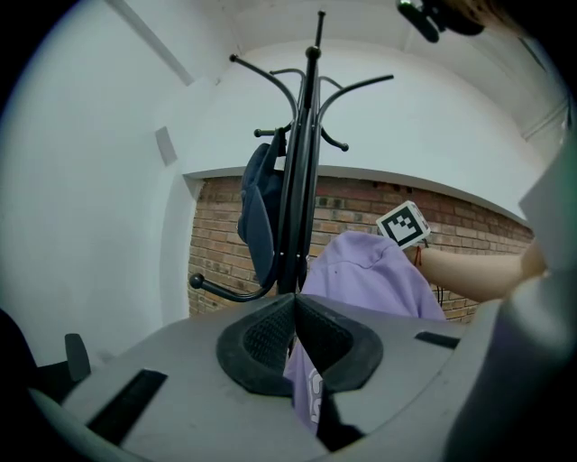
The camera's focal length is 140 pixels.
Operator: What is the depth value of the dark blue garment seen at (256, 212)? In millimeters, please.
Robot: Approx. 177 mm.
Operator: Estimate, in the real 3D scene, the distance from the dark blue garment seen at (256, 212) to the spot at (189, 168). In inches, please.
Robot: Approx. 30.8 in.
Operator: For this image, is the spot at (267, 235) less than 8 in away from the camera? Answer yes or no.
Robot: Yes.
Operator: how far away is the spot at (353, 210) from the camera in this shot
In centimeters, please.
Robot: Approx. 59.4 cm.
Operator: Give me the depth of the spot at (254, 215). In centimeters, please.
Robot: Approx. 17.9 cm.
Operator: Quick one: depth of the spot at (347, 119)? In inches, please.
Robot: Approx. 19.5 in.
